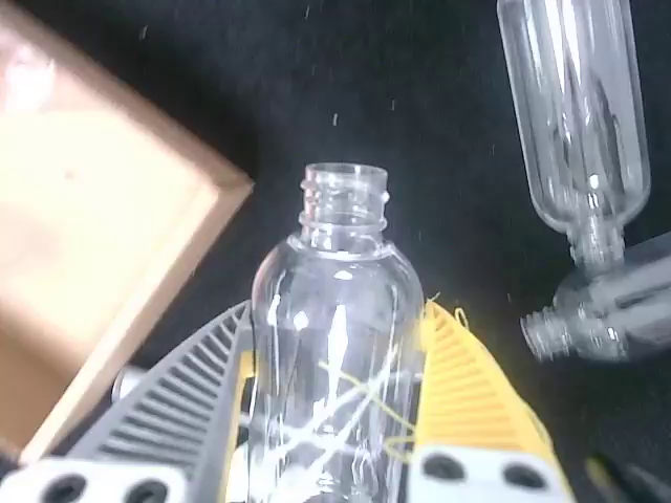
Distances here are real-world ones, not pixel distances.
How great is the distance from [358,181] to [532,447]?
6.5 cm

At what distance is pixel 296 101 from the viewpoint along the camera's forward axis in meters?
0.271

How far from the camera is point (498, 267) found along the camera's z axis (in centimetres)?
24.7

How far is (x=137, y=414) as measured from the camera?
87 millimetres

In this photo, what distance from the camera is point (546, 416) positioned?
24.8 centimetres

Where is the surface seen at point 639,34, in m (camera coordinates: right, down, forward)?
(0.144, -0.102, 0.223)

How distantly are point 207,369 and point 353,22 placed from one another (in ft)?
0.724

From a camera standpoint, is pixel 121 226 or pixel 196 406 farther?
pixel 121 226

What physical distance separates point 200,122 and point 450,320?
0.696ft

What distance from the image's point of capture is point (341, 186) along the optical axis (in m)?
0.112

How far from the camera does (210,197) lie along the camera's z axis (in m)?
0.196

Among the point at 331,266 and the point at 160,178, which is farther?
the point at 160,178

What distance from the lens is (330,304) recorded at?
4.33 inches

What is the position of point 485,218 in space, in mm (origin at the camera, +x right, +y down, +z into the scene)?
(79, -17, 248)

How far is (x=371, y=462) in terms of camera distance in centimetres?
11.7

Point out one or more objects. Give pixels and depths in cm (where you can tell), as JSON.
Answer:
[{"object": "cardboard box", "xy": [94, 262], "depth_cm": 30.3}, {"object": "clear uncapped bottle", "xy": [342, 305]}]

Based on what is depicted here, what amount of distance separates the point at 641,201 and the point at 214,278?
22.9cm

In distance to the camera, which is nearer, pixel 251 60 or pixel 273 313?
pixel 273 313
